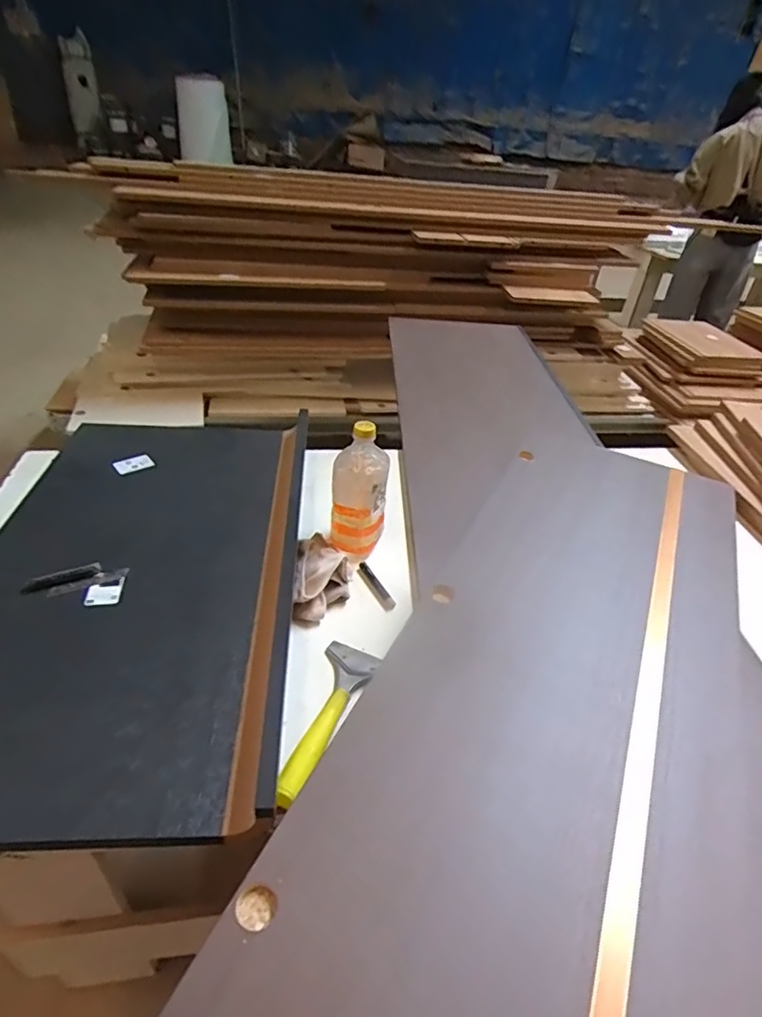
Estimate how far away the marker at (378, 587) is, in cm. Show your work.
Edges: (359, 565), (392, 610)
Real span across the view ≈ 8.2 cm
Span in the image = sqrt((392 - 359)^2 + (610 - 565)^2) = 56 px
Focal length ≈ 560 px
Depth = focal length * real span / span in the image = 560 * 8.2 / 56 = 82.0 cm
